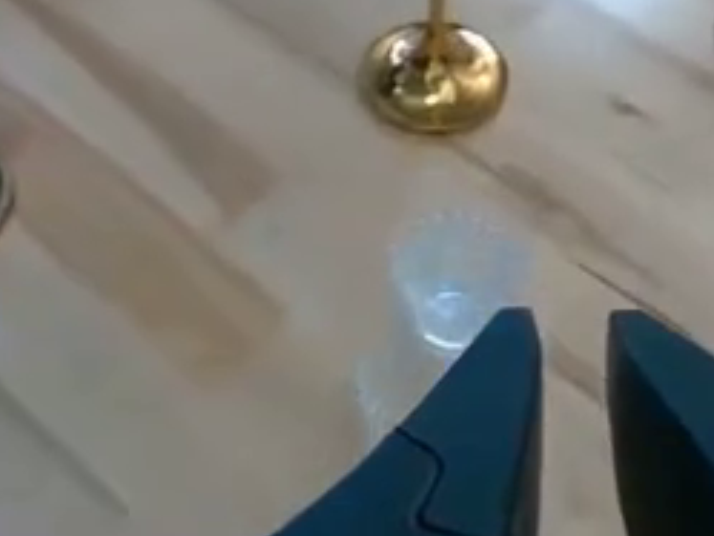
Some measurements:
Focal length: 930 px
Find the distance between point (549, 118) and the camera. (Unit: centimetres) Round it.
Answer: 41 centimetres
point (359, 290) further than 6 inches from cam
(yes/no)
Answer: yes
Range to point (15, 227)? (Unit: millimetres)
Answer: 386 millimetres
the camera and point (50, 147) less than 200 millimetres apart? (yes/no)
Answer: no
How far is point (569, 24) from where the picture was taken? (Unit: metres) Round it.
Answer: 0.44 metres
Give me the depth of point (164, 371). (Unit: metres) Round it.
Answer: 0.35 metres
